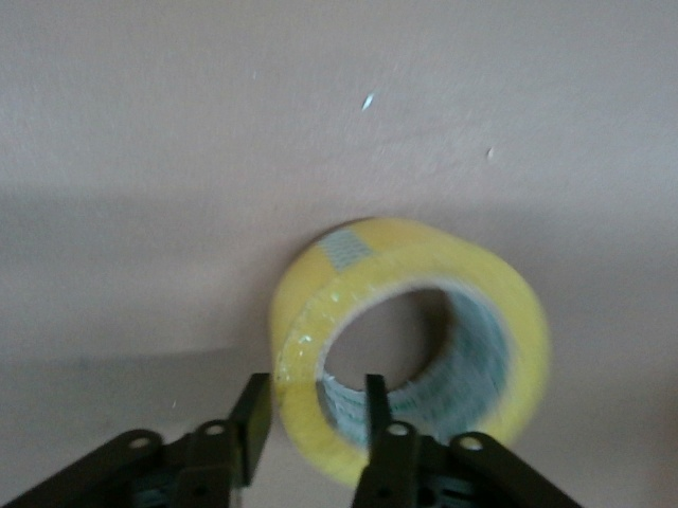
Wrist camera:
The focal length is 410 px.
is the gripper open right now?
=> yes, its two fingers are apart.
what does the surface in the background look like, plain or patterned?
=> mostly plain, with a few small specks
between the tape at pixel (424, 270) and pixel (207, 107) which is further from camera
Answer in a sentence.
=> The more distant is pixel (207, 107).
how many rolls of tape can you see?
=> just one
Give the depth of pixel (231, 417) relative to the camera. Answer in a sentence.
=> It's about 12.7 cm away.
